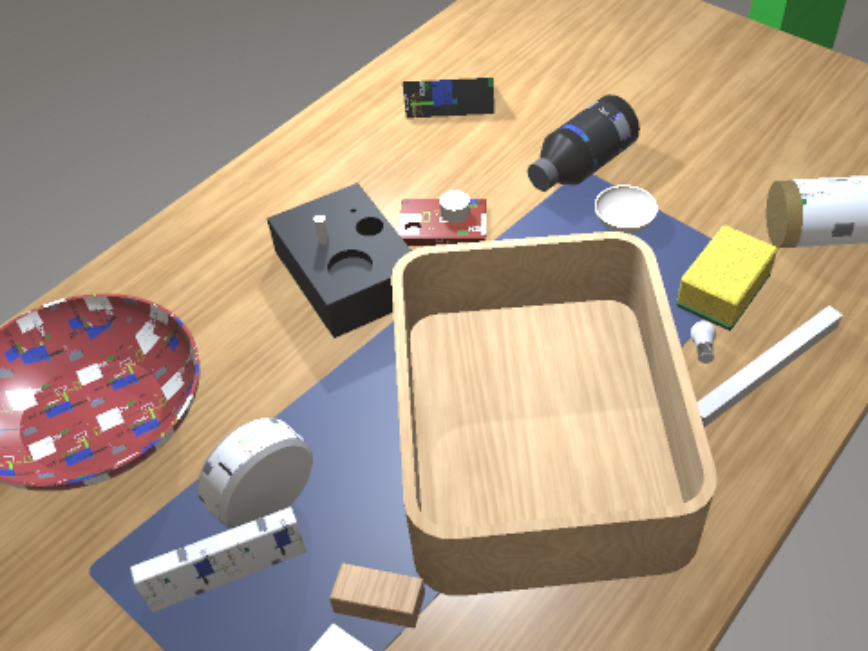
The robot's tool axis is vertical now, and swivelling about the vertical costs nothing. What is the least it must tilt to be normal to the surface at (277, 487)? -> 90 deg
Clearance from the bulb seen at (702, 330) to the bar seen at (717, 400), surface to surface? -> 1 inch
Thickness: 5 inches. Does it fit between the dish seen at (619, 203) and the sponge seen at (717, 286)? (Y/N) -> N
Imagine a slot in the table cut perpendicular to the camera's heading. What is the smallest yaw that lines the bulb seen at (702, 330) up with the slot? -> 85 deg
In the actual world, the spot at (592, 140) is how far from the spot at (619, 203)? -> 3 inches
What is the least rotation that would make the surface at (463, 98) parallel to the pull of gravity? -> 0 deg
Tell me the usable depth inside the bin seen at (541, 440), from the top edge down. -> 3 inches
